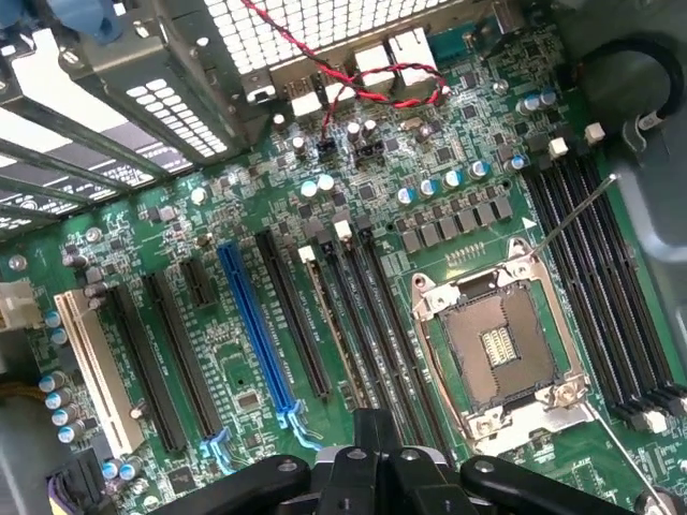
the processor socket at (505, 354) depth - 0.227 meters
the processor socket at (505, 354) - width - 0.078 meters
